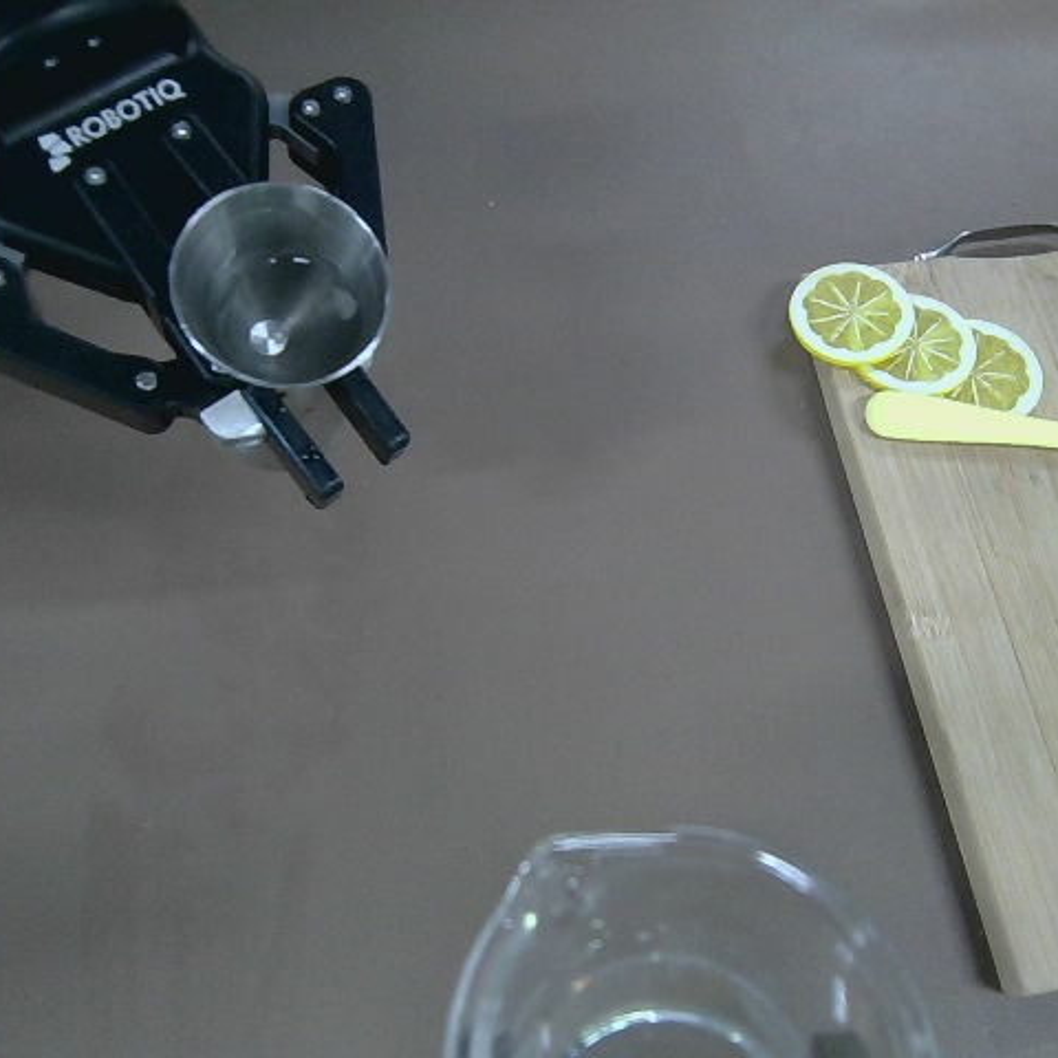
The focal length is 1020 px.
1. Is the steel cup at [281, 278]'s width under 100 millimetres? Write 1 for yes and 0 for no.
1
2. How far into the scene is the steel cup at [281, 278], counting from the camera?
The steel cup at [281, 278] appears at a camera distance of 25.6 centimetres.
